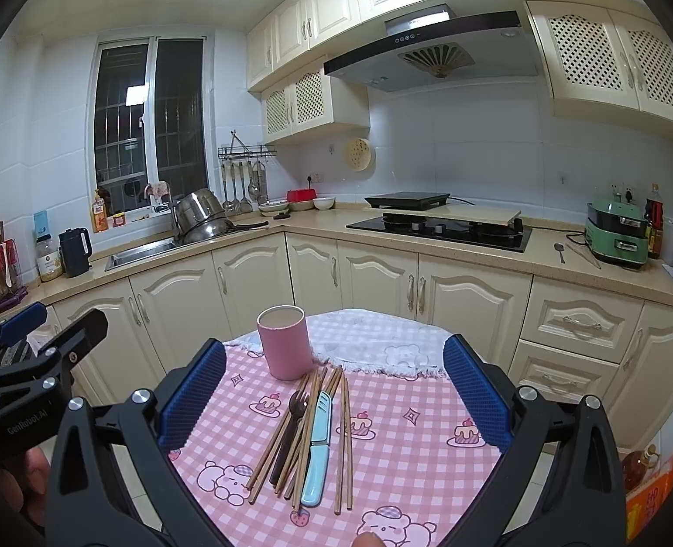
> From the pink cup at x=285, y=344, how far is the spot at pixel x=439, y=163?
1.280 meters.
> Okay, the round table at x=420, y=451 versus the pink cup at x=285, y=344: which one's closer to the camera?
The round table.
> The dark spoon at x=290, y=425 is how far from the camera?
0.339 meters.
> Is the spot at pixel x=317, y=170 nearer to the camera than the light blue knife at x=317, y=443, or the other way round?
The light blue knife at x=317, y=443.
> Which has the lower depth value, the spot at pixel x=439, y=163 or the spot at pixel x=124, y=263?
The spot at pixel x=124, y=263.
